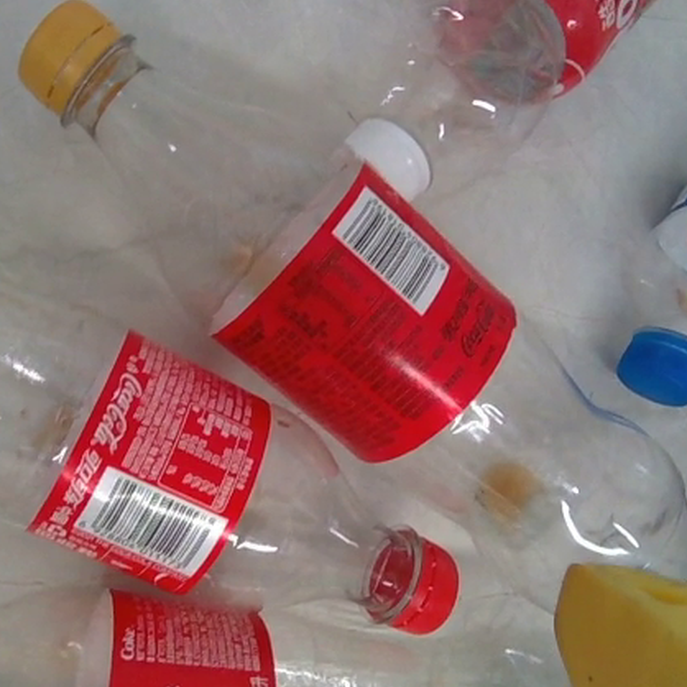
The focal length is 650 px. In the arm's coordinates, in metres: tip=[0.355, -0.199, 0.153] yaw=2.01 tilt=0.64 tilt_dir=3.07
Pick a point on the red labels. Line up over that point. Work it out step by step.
Red labels: at (158, 462)
Where the gripper would land: (161, 525)
Error right in the picture ≈ -0.001 m
Error up in the picture ≈ 0.016 m
Picture right, in the arm's axes = (cos(yaw), sin(yaw)) = (cos(2.01), sin(2.01)) = (-0.425, 0.905)
Picture up, in the arm's axes = (-sin(yaw), cos(yaw)) = (-0.905, -0.425)
Move = error right × picture right + error up × picture up = -0.001 × (-0.425, 0.905) + 0.016 × (-0.905, -0.425) = (-0.014, -0.008) m
New position = tip + move = (0.355, -0.199) + (-0.014, -0.008) = (0.341, -0.207) m
Length of the move = √((-0.014)² + (-0.008)²) = 0.016 m
Lined up already (within 0.02 m)? 0.016 < 0.02, so yes
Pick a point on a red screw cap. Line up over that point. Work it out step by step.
Red screw cap: at (436, 590)
Where the gripper would land: (161, 525)
Error right in the picture ≈ 0.089 m
Error up in the picture ≈ -0.027 m
Picture right, in the arm's axes = (cos(yaw), sin(yaw)) = (cos(2.01), sin(2.01)) = (-0.425, 0.905)
Picture up, in the arm's axes = (-sin(yaw), cos(yaw)) = (-0.905, -0.425)
Move = error right × picture right + error up × picture up = 0.089 × (-0.425, 0.905) + (-0.027) × (-0.905, -0.425) = (-0.013, 0.092) m
New position = tip + move = (0.355, -0.199) + (-0.013, 0.092) = (0.342, -0.107) m
Length of the move = √((-0.013)² + 0.092²) = 0.093 m
Lined up already (within 0.02 m)? 0.093 ≥ 0.02, so no
